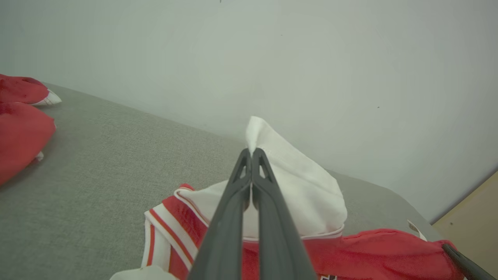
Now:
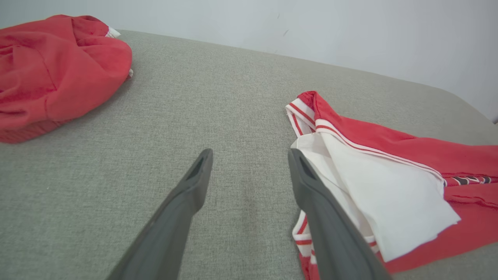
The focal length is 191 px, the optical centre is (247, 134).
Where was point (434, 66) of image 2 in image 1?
[381, 164]
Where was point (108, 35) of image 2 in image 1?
[44, 101]
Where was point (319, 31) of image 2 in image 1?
[279, 122]
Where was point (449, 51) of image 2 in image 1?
[392, 153]
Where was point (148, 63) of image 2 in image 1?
[74, 142]
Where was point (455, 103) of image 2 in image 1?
[399, 210]
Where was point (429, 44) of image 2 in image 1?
[375, 146]
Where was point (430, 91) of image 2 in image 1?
[376, 196]
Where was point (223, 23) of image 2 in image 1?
[190, 101]
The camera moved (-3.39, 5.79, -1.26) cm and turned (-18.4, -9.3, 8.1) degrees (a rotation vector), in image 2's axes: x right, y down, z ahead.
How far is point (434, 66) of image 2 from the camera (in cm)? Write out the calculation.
Match in image 1: (381, 164)
Lens distortion: too large to triangulate
Depth: about 64.3 cm
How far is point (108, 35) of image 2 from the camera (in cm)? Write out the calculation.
Match in image 1: (44, 101)
Lens distortion: too large to triangulate
Depth: about 27.6 cm
